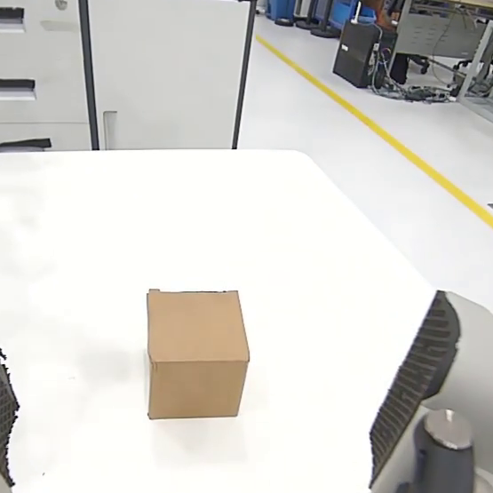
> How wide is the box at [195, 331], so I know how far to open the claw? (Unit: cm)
7.9
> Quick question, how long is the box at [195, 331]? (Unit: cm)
11.0
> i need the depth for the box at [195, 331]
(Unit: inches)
13.8
